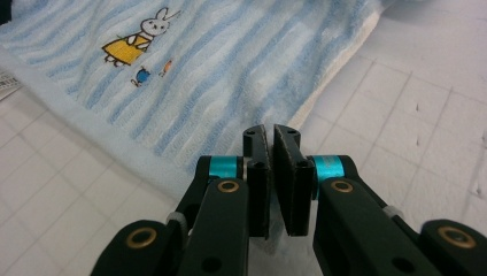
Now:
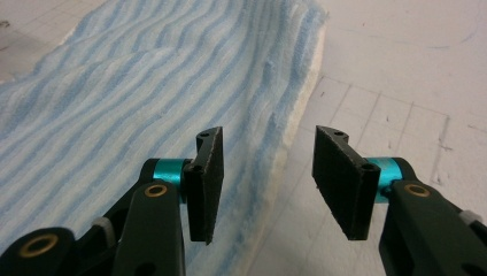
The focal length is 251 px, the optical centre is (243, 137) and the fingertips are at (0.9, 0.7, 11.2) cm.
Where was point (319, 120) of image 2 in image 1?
[333, 104]
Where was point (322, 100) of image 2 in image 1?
[338, 79]
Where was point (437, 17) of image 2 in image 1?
out of view
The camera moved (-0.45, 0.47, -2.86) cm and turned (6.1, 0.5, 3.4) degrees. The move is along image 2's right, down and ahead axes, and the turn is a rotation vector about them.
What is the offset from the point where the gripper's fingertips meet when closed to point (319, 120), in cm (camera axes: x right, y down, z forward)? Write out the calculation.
In image 1: (333, 104)
Lens distortion: small
With the camera's turn undone = (333, 104) rotated by (-6.1, -0.5, -3.4) degrees = (328, 126)
Shift in x = 328 - 319 = 9 px, too small to triangulate
Depth by eye: about 15.6 cm
Right of the camera = (x - centre x) * depth / focal length = (319 - 243) * 15.6 / 251 = 4.7 cm
Down from the camera = (y - centre y) * depth / focal length = (120 - 137) * 15.6 / 251 = -1.1 cm
Offset = (right, down, depth) - fingertips = (4.7, -1.1, 15.6) - (0.9, 0.7, 11.2) = (3.8, -1.8, 4.4) cm
Would the fingertips close on that exact spot? no
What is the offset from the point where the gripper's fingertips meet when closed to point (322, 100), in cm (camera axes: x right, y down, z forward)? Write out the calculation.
In image 1: (338, 79)
Lens distortion: small
With the camera's turn undone = (338, 79) rotated by (-6.1, -0.5, -3.4) degrees = (331, 101)
Shift in x = 331 - 322 = 9 px, too small to triangulate
Depth by eye: about 16.5 cm
Right of the camera = (x - centre x) * depth / focal length = (322 - 243) * 16.5 / 251 = 5.2 cm
Down from the camera = (y - centre y) * depth / focal length = (100 - 137) * 16.5 / 251 = -2.4 cm
Offset = (right, down, depth) - fingertips = (5.2, -2.4, 16.5) - (0.9, 0.7, 11.2) = (4.3, -3.1, 5.3) cm
Would the fingertips close on that exact spot? no
